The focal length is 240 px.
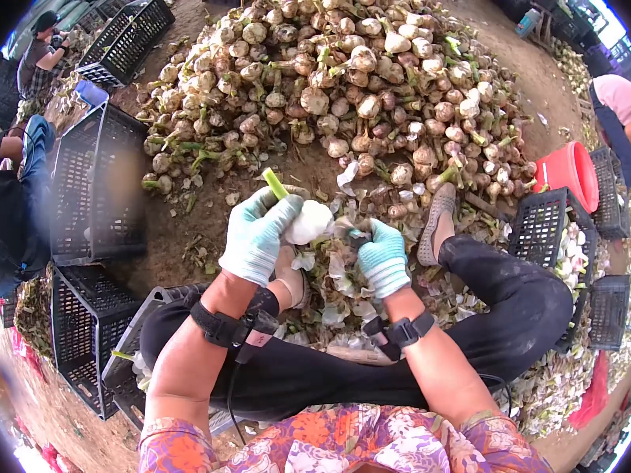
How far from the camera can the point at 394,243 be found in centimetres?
30.6

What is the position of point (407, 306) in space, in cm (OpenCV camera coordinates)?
(11.4, 8.6, 27.8)

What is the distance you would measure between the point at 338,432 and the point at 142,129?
0.873 m

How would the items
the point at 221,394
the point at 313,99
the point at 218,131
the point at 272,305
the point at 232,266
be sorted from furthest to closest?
the point at 218,131 → the point at 313,99 → the point at 272,305 → the point at 221,394 → the point at 232,266

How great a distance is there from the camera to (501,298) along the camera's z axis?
33.5 centimetres

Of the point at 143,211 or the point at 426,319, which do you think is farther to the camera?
the point at 143,211

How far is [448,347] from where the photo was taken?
24.6cm

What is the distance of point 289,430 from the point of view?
19.5 centimetres

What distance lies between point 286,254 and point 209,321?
1.111 ft

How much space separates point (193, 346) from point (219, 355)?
0.133ft

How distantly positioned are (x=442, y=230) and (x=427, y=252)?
2.64 inches

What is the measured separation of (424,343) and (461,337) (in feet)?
0.344

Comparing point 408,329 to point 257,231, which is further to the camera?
point 408,329

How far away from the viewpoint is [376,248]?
30.7 centimetres

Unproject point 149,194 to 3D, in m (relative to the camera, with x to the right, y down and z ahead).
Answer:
(-0.508, -0.132, 0.613)

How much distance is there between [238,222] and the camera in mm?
239

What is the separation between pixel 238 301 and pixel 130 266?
607 millimetres

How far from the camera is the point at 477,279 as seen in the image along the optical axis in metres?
0.397

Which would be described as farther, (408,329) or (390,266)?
(390,266)

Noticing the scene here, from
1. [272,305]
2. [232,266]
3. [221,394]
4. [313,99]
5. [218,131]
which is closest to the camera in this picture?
[232,266]

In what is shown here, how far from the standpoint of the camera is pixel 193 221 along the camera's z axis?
0.612 metres

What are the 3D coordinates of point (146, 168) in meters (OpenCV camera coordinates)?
(-0.529, -0.217, 0.607)

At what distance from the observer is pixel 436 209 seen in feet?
1.812
